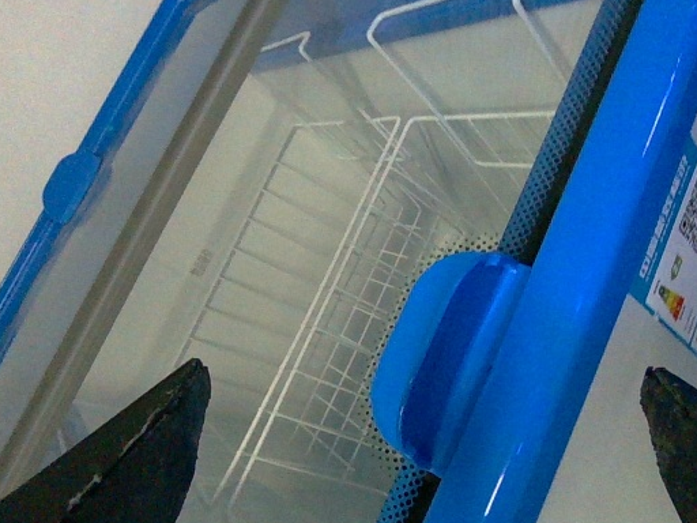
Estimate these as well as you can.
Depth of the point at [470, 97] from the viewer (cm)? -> 42.1 cm
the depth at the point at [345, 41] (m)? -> 0.447 m
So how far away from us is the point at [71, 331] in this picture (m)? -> 0.362 m
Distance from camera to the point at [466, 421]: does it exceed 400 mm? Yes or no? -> No
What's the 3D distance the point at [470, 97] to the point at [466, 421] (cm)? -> 31.0 cm
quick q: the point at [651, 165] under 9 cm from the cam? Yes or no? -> No
